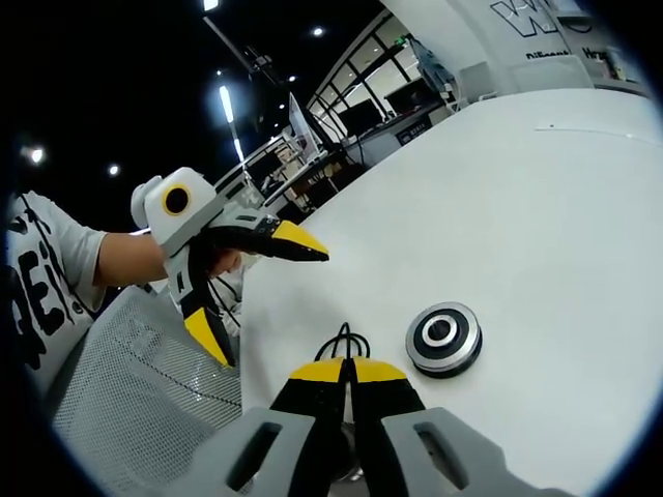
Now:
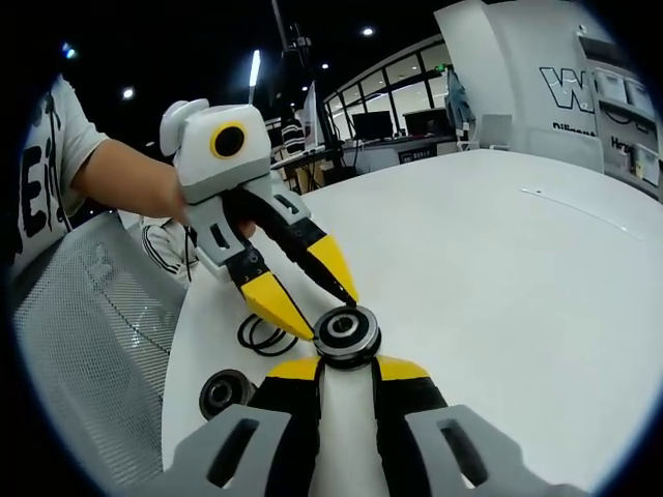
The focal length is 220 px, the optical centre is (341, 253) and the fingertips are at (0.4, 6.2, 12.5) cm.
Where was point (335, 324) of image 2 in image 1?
[429, 330]
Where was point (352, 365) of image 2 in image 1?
[455, 374]
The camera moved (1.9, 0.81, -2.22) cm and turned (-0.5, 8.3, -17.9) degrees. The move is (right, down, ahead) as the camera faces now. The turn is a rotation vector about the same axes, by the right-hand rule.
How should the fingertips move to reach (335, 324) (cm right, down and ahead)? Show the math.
In image 1: (429, 330)
Lens distortion: too large to triangulate
Depth by eye ~ 13.2 cm
Right of the camera = (x - centre x) * depth / focal length = (335 - 341) * 13.2 / 220 = -0.4 cm
Down from the camera = (y - centre y) * depth / focal length = (324 - 253) * 13.2 / 220 = 4.3 cm
Offset = (right, down, depth) - fingertips = (-0.4, 4.3, 13.2) - (0.4, 6.2, 12.5) = (-0.8, -1.9, 0.7) cm
Between the fingers? maybe
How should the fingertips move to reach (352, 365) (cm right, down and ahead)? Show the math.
In image 1: (455, 374)
Lens distortion: too large to triangulate
Depth by eye ~ 11.9 cm
Right of the camera ~ 0.7 cm
Down from the camera ~ 6.7 cm
Offset = (right, down, depth) - fingertips = (0.7, 6.7, 11.9) - (0.4, 6.2, 12.5) = (0.3, 0.5, -0.6) cm
Between the fingers? yes
